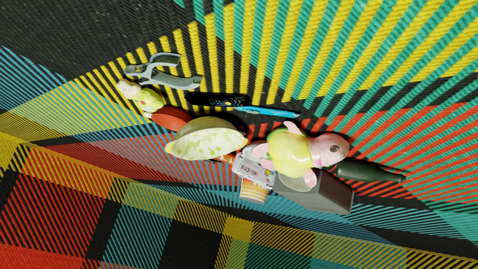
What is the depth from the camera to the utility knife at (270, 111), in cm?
75.5
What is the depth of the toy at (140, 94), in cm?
81.8
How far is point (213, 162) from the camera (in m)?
1.19
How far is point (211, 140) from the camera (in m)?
0.86
